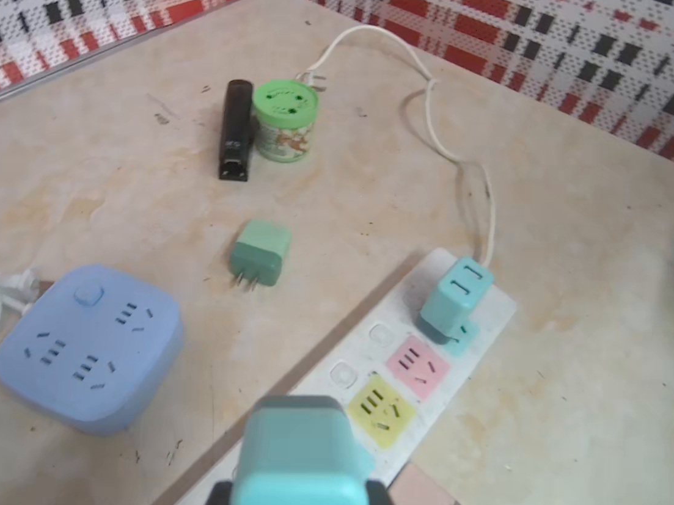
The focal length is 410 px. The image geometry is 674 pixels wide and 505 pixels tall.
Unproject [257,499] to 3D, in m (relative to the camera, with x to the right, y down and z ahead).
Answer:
(-0.014, 0.042, 0.071)

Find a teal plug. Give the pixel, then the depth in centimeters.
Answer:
[294,468], 7.5 centimeters

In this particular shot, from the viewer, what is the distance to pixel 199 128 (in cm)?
45.9

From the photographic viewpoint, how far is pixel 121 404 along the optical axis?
23.8 cm

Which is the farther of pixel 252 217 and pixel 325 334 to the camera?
pixel 252 217

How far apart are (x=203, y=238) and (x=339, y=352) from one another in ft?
0.545

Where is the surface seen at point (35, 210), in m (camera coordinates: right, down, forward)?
(-0.276, -0.036, 0.354)

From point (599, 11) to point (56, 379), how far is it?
0.705m

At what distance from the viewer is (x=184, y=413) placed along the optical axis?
270mm

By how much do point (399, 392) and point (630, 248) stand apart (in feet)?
1.033

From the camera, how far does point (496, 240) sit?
0.419 metres

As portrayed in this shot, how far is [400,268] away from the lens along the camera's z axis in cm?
37.9

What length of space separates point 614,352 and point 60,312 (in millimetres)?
429

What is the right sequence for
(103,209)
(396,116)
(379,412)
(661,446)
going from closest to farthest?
(379,412), (661,446), (103,209), (396,116)

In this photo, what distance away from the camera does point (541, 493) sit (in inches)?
10.99

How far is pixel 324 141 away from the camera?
47.6 cm

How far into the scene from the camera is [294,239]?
0.381 m
